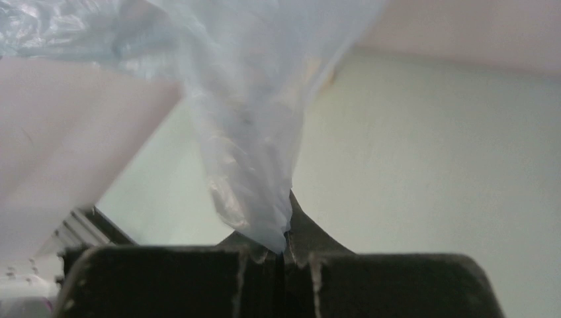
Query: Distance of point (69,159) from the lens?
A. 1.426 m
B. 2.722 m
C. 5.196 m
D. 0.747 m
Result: D. 0.747 m
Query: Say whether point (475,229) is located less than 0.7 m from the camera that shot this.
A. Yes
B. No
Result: A. Yes
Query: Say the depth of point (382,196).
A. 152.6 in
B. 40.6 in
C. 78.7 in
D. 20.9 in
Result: D. 20.9 in
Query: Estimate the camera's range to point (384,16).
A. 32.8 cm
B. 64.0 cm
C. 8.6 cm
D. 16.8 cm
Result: B. 64.0 cm
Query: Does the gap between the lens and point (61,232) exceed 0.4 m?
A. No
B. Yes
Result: B. Yes
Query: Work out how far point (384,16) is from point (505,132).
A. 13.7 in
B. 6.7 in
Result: A. 13.7 in
